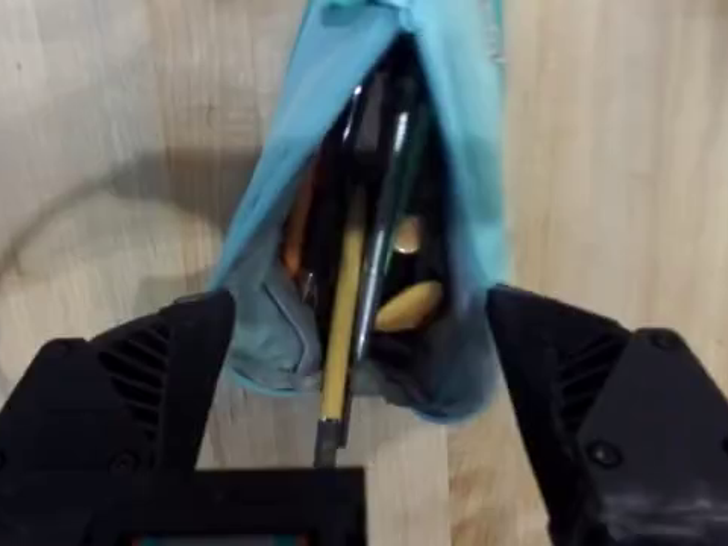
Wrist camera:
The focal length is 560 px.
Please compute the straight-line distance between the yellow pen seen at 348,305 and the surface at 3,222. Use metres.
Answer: 0.165 m.
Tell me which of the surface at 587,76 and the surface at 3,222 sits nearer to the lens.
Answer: The surface at 3,222.
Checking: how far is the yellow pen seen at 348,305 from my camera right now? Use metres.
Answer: 0.258 m.
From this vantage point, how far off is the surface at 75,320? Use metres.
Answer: 0.273 m.
